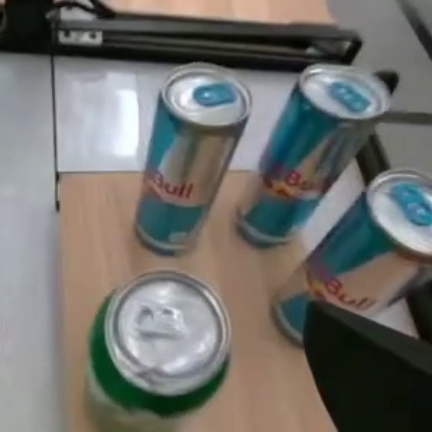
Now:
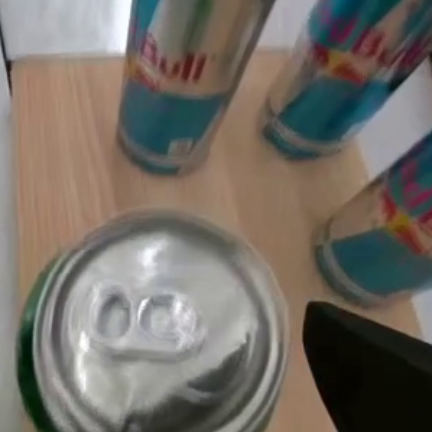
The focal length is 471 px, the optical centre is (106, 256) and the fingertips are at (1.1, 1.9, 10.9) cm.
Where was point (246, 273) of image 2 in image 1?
[212, 305]
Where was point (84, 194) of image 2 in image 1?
[110, 267]
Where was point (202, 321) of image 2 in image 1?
[188, 326]
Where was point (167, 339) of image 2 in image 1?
[171, 333]
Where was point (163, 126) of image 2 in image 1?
[166, 224]
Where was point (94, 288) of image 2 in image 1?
[135, 305]
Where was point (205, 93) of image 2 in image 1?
[193, 203]
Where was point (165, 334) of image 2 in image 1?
[170, 326]
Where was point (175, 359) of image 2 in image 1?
[175, 341]
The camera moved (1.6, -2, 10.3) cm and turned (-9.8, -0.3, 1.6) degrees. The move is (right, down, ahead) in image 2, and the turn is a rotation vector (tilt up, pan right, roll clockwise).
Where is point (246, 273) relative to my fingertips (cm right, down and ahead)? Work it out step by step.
Match in image 1: (212, 305)
Lens distortion: small
Without the rotation = (212, 305) rotated by (9.8, 0.3, -1.6) degrees = (215, 221)
Shift in y = 221 − 273 = -52 px
Pixels from centre = 221 − 256 = -35 px
Depth = (focal length × move down − pixels from centre × move ahead) / shift = (471 × (-2) − (-35) × 10.3) / (-52) = (-942 − (-360.5)) / (-52) = -581.5 / (-52) = 11.2 cm
Right of the camera = (x − centre x) × depth / focal length = (246 − 106) × 11.2 / 471 = 3.3 cm
Down from the camera = (y − centre y) × depth / focal length = (273 − 256) × 11.2 / 471 = 0.4 cm
Offset = (right, down, depth) − fingertips = (3.3, 0.4, 11.2) − (1.1, 1.9, 10.9) = (2.2, -1.5, 0.3) cm
Between the fingers? maybe
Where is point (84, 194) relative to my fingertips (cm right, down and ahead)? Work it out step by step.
Match in image 1: (110, 267)
Lens distortion: small
Without the rotation = (110, 267) rotated by (9.8, 0.3, -1.6) degrees = (112, 186)
Shift in x = 112 − 84 = 28 px
Pixels from centre = 112 − 106 = 6 px
Depth = (focal length × move right − pixels from centre × move ahead) / shift = (471 × 1.6 − 6 × 10.3) / 28 = (753.6 − 61.8) / 28 = 691.8 / 28 = 24.7 cm
Right of the camera = (x − centre x) × depth / focal length = (84 − 106) × 24.7 / 471 = -1.2 cm
Down from the camera = (y − centre y) × depth / focal length = (194 − 256) × 24.7 / 471 = -3.3 cm
Offset = (right, down, depth) − fingertips = (-1.2, -3.3, 24.7) − (1.1, 1.9, 10.9) = (-2.3, -5.2, 13.8) cm
Between the fingers? no
